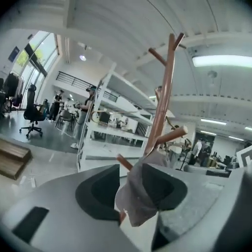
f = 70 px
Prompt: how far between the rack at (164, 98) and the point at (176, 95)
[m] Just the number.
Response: 3.17

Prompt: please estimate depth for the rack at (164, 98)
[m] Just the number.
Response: 0.20

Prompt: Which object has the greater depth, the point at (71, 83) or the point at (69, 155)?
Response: point at (71, 83)

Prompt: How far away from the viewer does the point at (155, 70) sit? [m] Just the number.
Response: 1.74

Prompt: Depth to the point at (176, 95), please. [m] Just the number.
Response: 2.45

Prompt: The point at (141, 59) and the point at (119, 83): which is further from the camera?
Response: point at (141, 59)

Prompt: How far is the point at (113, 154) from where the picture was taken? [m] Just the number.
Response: 1.29

